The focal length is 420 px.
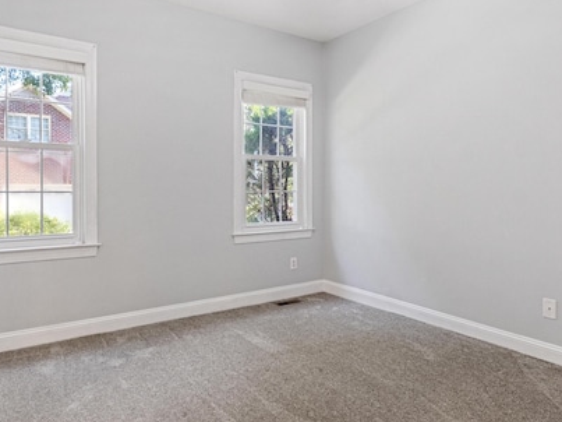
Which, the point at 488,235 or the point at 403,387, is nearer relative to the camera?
the point at 403,387

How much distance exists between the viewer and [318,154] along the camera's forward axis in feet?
14.9

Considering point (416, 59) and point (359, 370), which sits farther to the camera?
point (416, 59)

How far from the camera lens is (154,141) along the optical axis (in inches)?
140

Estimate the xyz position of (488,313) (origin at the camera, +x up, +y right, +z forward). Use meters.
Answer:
(-0.75, 1.53, 3.07)

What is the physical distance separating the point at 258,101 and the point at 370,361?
8.46 ft

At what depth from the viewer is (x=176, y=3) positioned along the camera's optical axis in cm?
359

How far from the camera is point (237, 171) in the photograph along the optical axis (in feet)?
13.2

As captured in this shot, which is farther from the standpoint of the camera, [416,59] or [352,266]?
[352,266]

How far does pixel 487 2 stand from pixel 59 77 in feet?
10.6

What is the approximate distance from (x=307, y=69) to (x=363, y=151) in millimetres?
1107

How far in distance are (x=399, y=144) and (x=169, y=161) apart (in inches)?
79.1

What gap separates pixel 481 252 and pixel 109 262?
2862 mm

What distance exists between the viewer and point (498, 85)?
292 cm

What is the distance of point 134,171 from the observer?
3.49 m

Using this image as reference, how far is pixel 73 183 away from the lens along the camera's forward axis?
3.33 m

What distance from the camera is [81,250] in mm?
3305

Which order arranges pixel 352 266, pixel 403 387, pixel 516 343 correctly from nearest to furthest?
1. pixel 403 387
2. pixel 516 343
3. pixel 352 266

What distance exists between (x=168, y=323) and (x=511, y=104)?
3131mm

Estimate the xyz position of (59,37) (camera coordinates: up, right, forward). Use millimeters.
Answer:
(1279, -1619, 3139)

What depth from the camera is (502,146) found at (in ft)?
9.59

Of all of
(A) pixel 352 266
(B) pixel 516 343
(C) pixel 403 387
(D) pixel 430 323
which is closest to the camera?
(C) pixel 403 387

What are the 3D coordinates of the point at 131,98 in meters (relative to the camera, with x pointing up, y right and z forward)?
(0.91, -1.20, 3.45)
